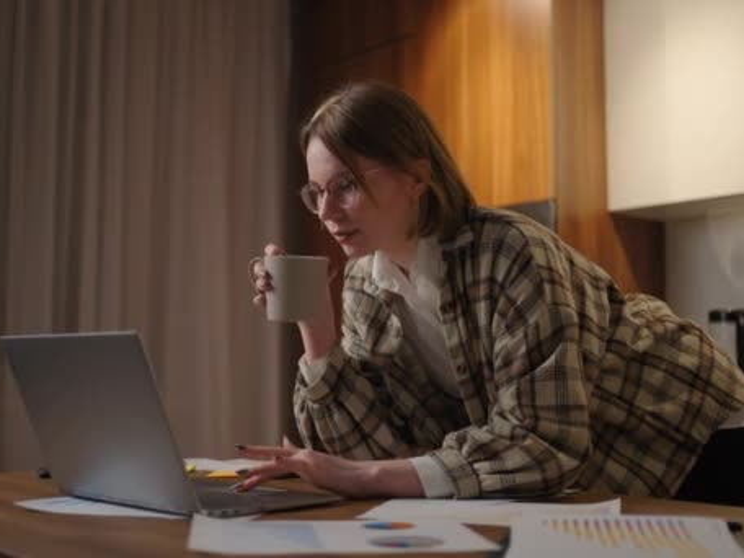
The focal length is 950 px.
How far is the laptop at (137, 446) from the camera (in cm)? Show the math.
Endpoints: (2, 338), (337, 500)
Real size ≈ 37.8 cm
Size in the image = √((337 - 2)² + (500 - 338)²) = 372 px
Depth = focal length · real size / size in the image = 950 · 37.8 / 372 = 96.5 cm
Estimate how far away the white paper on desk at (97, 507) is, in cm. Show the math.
Endpoints: (14, 504), (182, 517)
Real size ≈ 17.3 cm
Size in the image = √((182 - 14)² + (517 - 504)²) = 169 px
Depth = focal length · real size / size in the image = 950 · 17.3 / 169 = 97.2 cm
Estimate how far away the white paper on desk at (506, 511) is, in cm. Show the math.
Endpoints: (363, 512), (621, 512)
Real size ≈ 24.9 cm
Size in the image = 621 - 363 = 258 px
Depth = focal length · real size / size in the image = 950 · 24.9 / 258 = 91.7 cm
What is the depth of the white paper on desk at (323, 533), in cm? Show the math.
Endpoints: (187, 537), (495, 543)
Real size ≈ 24.2 cm
Size in the image = √((495 - 187)² + (543 - 537)²) = 308 px
Depth = focal length · real size / size in the image = 950 · 24.2 / 308 = 74.6 cm
